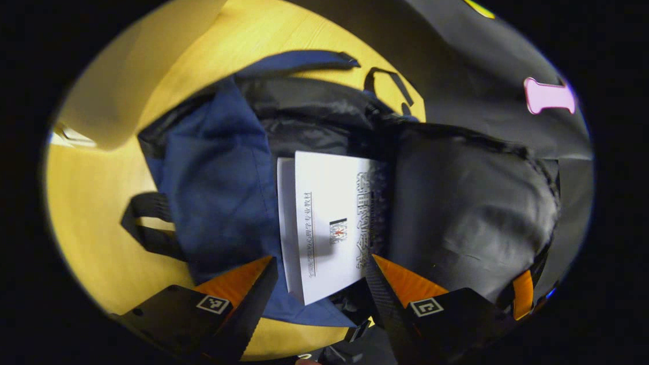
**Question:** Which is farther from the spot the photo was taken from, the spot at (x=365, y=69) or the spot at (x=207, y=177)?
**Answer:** spot at (x=365, y=69)

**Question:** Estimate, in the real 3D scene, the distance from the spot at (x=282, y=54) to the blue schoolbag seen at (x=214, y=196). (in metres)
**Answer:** 0.194

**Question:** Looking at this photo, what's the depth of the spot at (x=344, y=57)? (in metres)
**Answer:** 0.228

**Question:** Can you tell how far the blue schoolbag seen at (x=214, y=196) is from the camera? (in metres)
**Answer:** 0.131

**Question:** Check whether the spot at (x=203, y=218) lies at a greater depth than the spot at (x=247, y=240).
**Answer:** Nope.

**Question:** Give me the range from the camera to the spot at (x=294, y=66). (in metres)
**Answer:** 0.178

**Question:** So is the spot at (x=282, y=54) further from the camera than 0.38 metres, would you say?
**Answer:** Nope.

